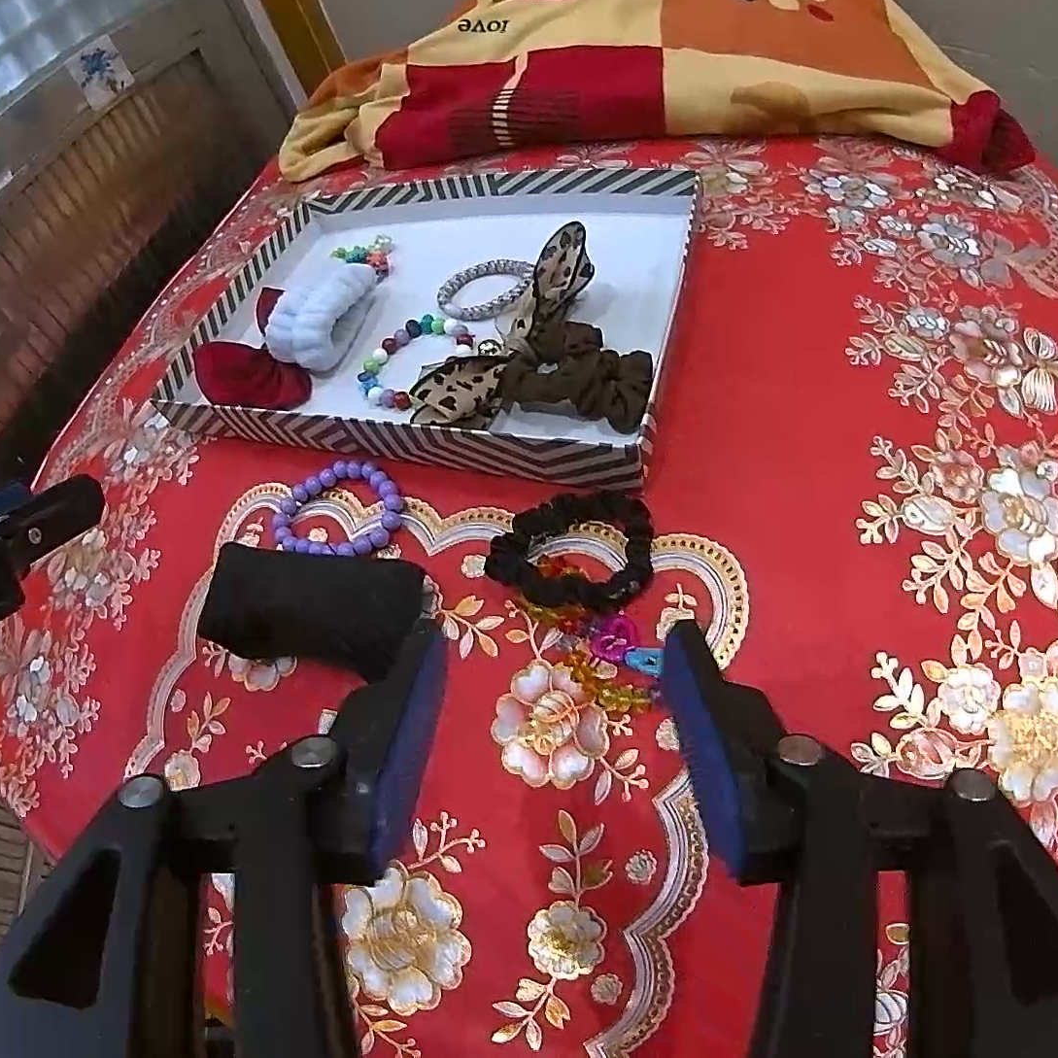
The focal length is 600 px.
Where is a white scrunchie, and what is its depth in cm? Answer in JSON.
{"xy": [315, 323], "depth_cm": 32.7}
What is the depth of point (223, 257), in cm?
51.5
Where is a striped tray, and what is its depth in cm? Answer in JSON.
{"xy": [585, 455], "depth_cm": 24.4}
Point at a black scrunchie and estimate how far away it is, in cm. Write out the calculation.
Position in the image: (509, 564)
Endpoints: (488, 553), (650, 553)
Size in the image = 650 − 488 = 162 px
Real size ≈ 6.7 cm
Distance = focal length × real size / size in the image = 600 × 6.7 / 162 = 24.8 cm
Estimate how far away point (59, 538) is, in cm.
14.8
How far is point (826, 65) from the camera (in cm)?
37.9
